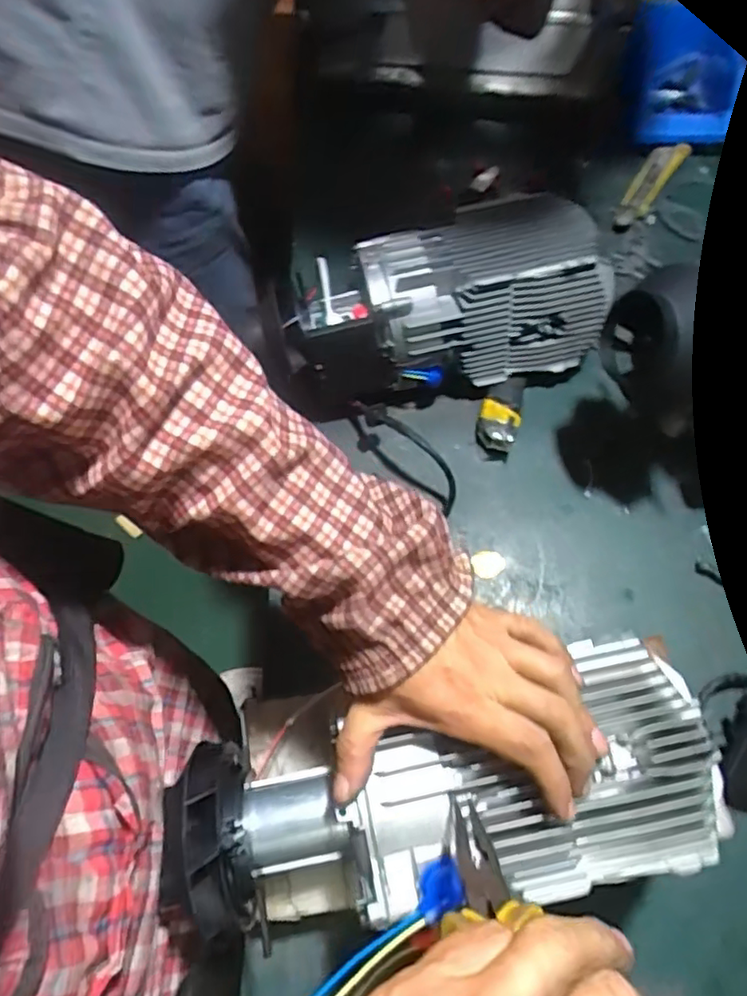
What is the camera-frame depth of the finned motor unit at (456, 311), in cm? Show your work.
Opposite edges: (303, 338), (612, 269)
Actual span across the line of sight ≈ 30.2 cm
Span in pixels = sqrt((612 - 303)^2 + (338 - 269)^2) = 317 px
Focal length ≈ 620 px
Depth = focal length * actual span / span in pixels = 620 * 30.2 / 317 = 59.1 cm
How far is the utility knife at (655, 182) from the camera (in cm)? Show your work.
Opposite edges: (681, 143), (618, 232)
Actual span across the line of sight ≈ 12.6 cm
Span in pixels = sqrt((681 - 618)^2 + (232 - 143)^2) = 109 px
Depth = focal length * actual span / span in pixels = 620 * 12.6 / 109 = 71.7 cm
